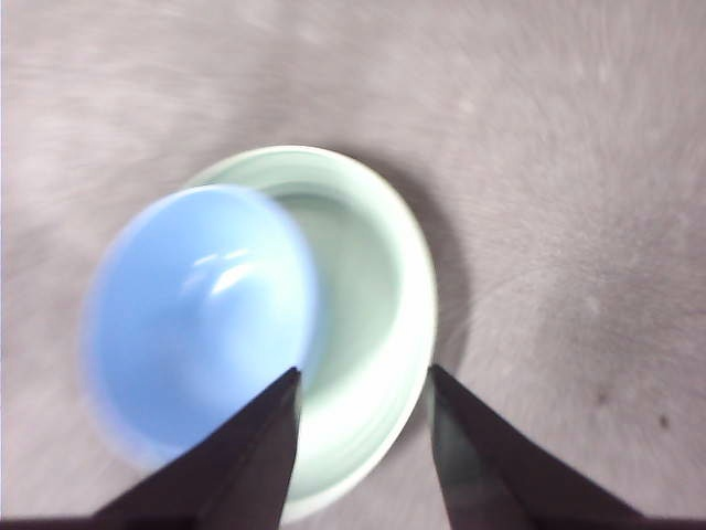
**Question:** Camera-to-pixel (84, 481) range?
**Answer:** About 12.3 inches.

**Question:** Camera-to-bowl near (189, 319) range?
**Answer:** About 11.6 inches.

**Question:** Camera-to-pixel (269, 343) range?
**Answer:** About 11.1 inches.

